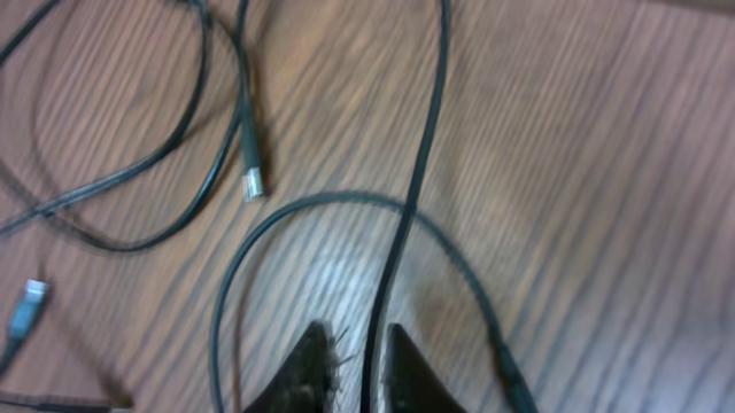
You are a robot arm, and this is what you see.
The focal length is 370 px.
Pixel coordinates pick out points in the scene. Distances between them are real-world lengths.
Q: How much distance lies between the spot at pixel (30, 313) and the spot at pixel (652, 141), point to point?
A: The straight-line distance between the spot at pixel (30, 313) and the spot at pixel (652, 141) is 328 millimetres.
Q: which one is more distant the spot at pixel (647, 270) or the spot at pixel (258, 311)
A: Comparing how far the spot at pixel (647, 270) and the spot at pixel (258, 311) are from the camera, the farther is the spot at pixel (258, 311).
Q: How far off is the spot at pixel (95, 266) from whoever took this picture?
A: The spot at pixel (95, 266) has a depth from the camera of 210 millimetres.
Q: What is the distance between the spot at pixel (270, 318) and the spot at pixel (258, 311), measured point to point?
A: The spot at pixel (258, 311) lies at a distance from the spot at pixel (270, 318) of about 7 millimetres.
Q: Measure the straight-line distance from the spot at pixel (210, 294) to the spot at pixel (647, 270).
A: The vector from the spot at pixel (210, 294) to the spot at pixel (647, 270) has a length of 195 millimetres.
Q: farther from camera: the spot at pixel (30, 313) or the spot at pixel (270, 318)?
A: Checking the spot at pixel (30, 313) against the spot at pixel (270, 318), the farther from the camera turns out to be the spot at pixel (30, 313).
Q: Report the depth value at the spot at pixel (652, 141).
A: The camera sees the spot at pixel (652, 141) at a depth of 150 millimetres.
